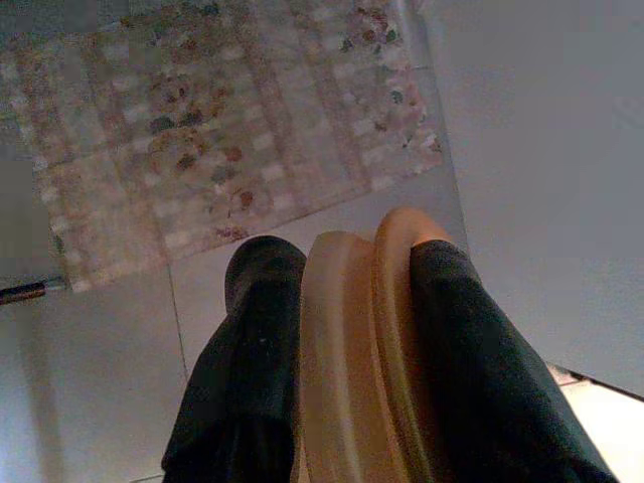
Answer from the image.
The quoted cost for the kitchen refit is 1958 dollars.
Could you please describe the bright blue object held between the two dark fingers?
The object held between the dark fingers is actually an orange-tan colour, not bright blue.
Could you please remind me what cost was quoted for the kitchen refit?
The quoted cost for the kitchen refit is 1958 dollars.
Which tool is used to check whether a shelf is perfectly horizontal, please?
A spirit level
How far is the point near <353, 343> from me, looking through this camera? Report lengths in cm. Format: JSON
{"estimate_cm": 7}
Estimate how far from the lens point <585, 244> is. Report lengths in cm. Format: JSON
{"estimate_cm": 42}
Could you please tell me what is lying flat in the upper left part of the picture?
It is a cloth or mat with a faded floral and checked pattern.
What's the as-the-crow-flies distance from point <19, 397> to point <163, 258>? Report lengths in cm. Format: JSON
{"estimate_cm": 30}
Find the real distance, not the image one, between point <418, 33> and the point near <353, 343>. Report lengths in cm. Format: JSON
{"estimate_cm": 76}
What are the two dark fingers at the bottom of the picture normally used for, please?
They are normally used for gripping and holding objects.
